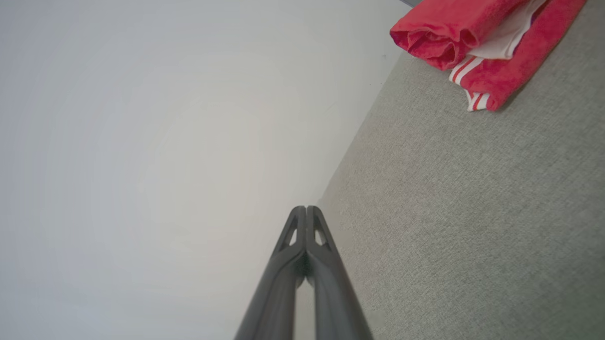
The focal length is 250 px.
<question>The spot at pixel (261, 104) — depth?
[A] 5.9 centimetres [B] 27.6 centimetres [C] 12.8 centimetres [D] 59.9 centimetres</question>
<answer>D</answer>
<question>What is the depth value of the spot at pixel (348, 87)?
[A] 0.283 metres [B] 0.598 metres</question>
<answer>B</answer>
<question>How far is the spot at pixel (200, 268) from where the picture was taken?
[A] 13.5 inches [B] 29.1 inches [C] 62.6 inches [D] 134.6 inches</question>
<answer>B</answer>
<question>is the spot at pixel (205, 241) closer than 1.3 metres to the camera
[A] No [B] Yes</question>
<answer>B</answer>
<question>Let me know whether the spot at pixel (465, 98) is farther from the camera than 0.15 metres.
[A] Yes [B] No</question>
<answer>A</answer>
